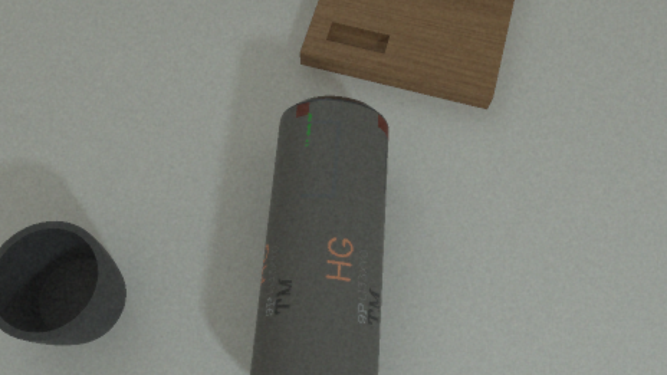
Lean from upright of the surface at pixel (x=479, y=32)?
roughly 90 deg
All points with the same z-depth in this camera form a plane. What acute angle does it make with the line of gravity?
roughly 67 deg
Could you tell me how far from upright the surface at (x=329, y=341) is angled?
roughly 78 deg
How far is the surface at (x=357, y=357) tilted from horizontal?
roughly 39 deg
